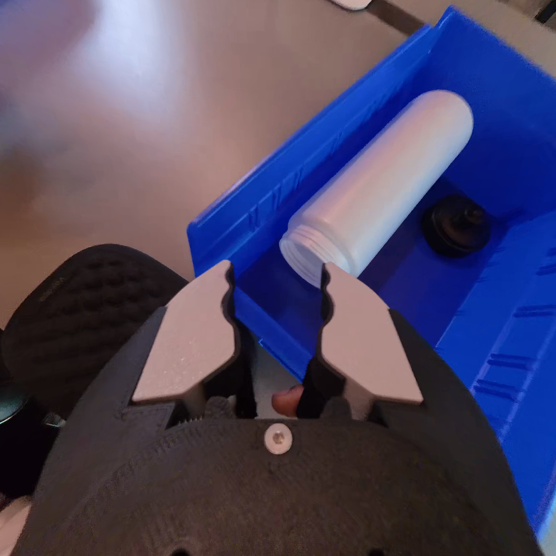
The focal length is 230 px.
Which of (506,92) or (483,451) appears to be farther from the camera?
(506,92)

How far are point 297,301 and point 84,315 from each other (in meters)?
0.171

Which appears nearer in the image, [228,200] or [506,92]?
[228,200]

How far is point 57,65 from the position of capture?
0.252 m

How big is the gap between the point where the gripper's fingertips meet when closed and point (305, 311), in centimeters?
8.8

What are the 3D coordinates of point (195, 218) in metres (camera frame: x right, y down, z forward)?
(-0.043, -0.031, 0.121)

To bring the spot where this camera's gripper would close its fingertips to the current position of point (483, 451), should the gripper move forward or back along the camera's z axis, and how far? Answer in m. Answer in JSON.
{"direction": "back", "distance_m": 0.092}

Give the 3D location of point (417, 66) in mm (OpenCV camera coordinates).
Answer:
(125, -189, 209)

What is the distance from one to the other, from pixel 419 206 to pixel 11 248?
39.8 centimetres

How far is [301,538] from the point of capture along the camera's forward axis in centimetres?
3.8

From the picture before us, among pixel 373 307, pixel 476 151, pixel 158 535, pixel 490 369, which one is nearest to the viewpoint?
pixel 158 535

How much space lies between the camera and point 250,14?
0.304 m

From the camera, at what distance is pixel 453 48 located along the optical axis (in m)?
0.198

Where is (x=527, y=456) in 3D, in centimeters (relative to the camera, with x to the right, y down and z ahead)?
(13.4, 9.6, 12.5)

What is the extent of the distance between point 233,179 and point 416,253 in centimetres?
20.8

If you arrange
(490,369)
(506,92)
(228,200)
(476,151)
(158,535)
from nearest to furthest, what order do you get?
(158,535), (228,200), (490,369), (506,92), (476,151)

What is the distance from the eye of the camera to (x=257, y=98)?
0.897 ft

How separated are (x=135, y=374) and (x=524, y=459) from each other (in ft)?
0.642

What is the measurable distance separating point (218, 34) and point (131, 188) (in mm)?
235

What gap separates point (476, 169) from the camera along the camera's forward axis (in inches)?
10.15

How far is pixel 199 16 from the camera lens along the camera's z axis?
0.962 feet

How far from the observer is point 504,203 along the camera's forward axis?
0.856ft

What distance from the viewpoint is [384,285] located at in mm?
233

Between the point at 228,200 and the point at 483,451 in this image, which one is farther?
the point at 228,200

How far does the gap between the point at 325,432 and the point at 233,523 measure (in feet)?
0.075

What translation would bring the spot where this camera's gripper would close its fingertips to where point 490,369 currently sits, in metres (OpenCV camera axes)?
(0.157, 0.075, 0.025)

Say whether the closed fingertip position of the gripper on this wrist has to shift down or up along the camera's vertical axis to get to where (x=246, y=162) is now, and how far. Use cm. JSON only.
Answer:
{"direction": "up", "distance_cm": 11.6}
